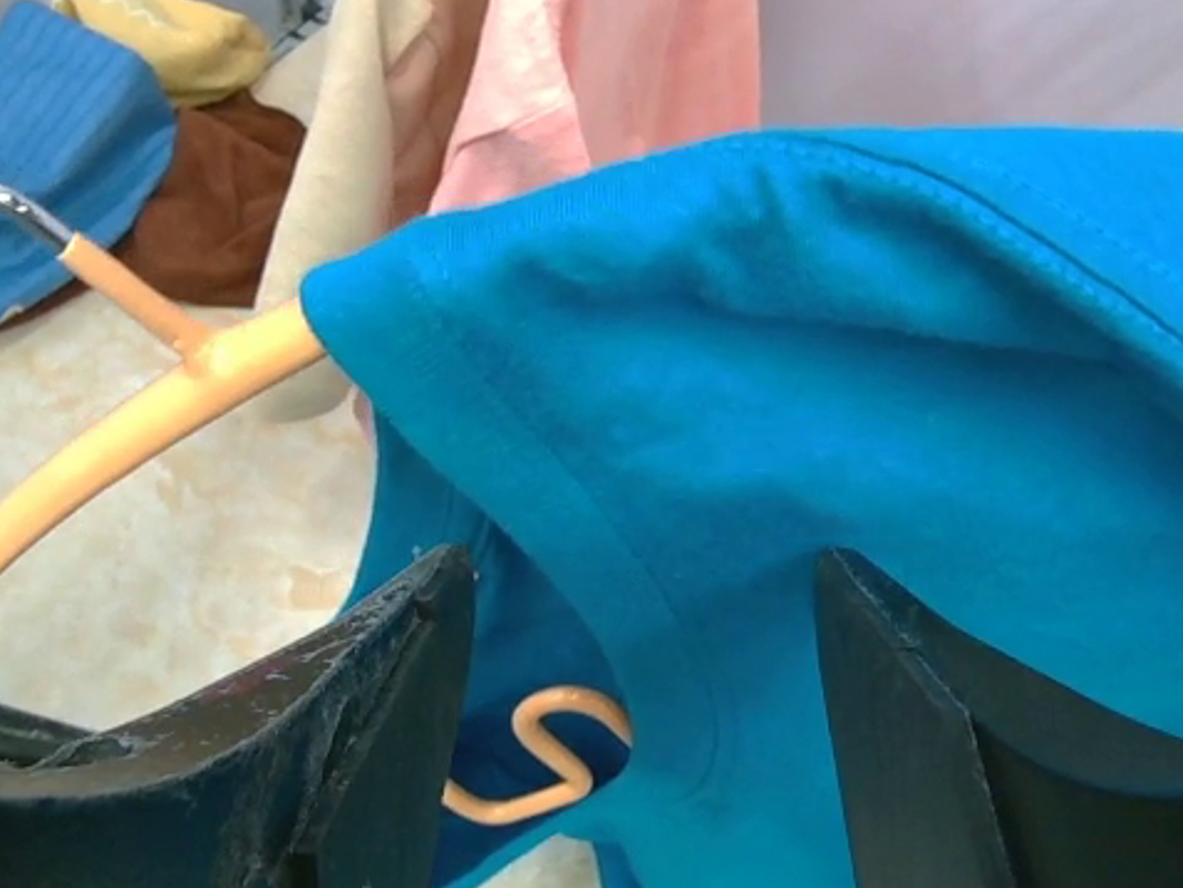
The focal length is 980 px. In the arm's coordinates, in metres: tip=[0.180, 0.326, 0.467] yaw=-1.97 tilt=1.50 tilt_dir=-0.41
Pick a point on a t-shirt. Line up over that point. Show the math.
T-shirt: at (1112, 388)
Where the gripper would land: (644, 561)
Error right in the picture ≈ 0.057 m
Error up in the picture ≈ 0.010 m
Picture right, in the arm's axes = (cos(yaw), sin(yaw)) = (cos(-1.97), sin(-1.97)) = (-0.389, -0.921)
Picture up, in the arm's axes = (-sin(yaw), cos(yaw)) = (0.921, -0.389)
Move = error right × picture right + error up × picture up = 0.057 × (-0.389, -0.921) + 0.010 × (0.921, -0.389) = (-0.013, -0.056) m
New position = tip + move = (0.180, 0.326) + (-0.013, -0.056) = (0.167, 0.270) m
Length of the move = √((-0.013)² + (-0.056)²) = 0.057 m
Lined up before moving (within 0.02 m)? 0.057 ≥ 0.02, so no
